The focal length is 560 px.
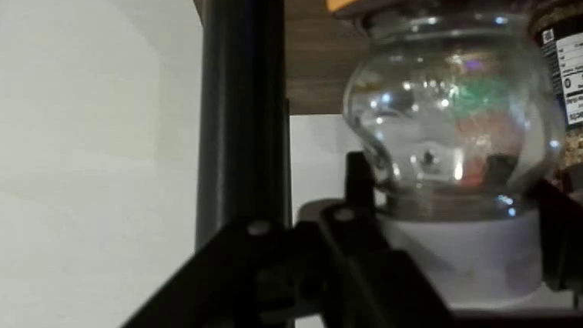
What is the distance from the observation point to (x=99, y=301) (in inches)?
21.50

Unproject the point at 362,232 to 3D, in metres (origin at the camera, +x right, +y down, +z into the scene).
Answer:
(0.015, 0.015, 0.119)

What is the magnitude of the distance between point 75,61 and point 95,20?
0.05m

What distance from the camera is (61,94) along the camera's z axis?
573 mm

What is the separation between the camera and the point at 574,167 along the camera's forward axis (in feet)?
0.94

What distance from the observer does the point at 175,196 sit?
22.11 inches

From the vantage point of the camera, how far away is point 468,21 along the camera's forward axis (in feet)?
0.44

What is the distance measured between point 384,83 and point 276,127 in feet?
0.19

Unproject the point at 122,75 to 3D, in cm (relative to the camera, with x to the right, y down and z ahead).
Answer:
(-16.8, -9.0, 57.7)

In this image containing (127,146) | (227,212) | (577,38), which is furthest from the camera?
(127,146)

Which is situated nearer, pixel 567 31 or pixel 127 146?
pixel 567 31

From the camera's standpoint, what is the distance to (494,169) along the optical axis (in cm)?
13.1

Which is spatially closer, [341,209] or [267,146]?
[341,209]

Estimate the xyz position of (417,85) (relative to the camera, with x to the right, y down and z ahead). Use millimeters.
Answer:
(30, -19, 134)

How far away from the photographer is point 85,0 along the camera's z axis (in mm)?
584

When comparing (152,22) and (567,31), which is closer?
(567,31)

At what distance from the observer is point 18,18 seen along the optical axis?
0.58m

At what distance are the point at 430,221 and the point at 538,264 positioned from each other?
2.8 cm

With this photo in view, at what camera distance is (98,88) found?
574 millimetres

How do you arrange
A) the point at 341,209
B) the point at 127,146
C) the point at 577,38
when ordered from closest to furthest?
the point at 341,209, the point at 577,38, the point at 127,146

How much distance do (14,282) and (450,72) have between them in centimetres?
52.5

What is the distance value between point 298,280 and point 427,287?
3.3 centimetres

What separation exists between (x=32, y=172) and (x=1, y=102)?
0.08 m
